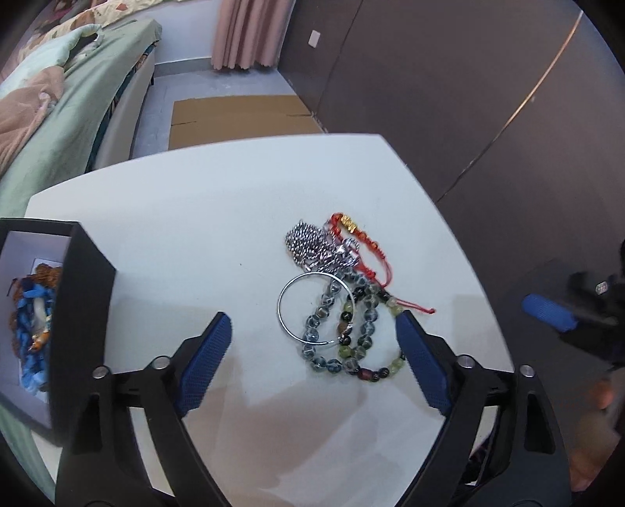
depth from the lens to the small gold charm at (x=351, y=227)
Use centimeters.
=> about 19.5 cm
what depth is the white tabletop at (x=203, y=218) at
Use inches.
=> about 6.6 in
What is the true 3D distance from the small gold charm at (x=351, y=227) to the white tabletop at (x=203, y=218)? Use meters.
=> about 0.118 m
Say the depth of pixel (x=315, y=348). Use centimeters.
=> about 14.6 cm
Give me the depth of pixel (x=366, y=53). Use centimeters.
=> about 65.6 cm
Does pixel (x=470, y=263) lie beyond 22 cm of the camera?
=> yes
